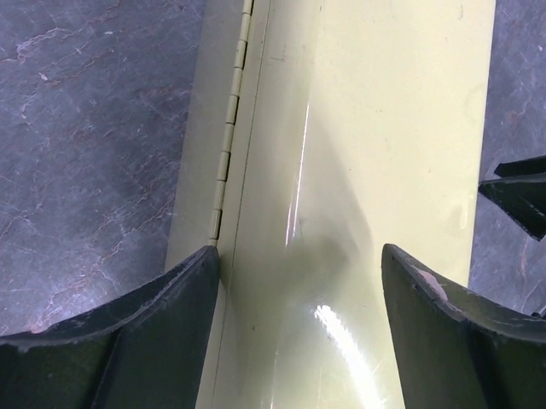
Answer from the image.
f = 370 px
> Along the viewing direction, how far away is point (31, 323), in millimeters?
286
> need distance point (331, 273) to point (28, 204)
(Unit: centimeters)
24.5
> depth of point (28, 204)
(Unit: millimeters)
286
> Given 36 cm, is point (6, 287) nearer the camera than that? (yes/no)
Yes.
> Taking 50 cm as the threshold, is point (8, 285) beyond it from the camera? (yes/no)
No.
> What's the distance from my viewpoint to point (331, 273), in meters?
0.151
